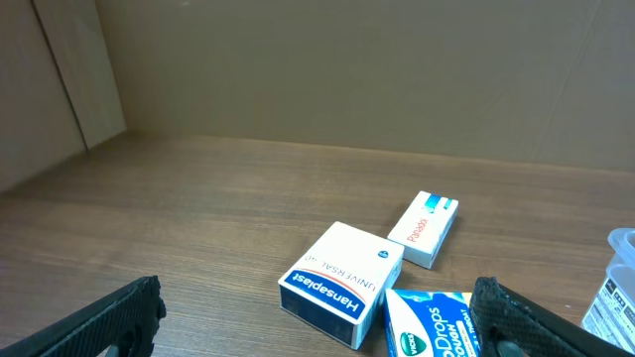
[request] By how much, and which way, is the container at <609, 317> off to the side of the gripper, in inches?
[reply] Right 8.1 in
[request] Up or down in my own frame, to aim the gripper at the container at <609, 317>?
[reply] Down
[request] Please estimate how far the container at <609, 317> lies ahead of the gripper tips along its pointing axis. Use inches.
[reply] 3.5 in
